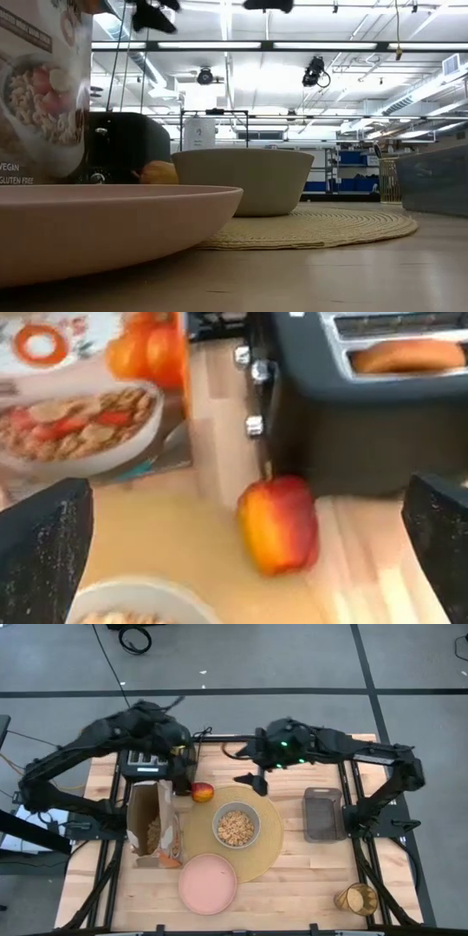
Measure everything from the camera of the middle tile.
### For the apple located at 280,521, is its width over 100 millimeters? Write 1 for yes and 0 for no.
0

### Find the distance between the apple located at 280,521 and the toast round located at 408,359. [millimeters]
173

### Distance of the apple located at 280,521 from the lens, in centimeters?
40.2

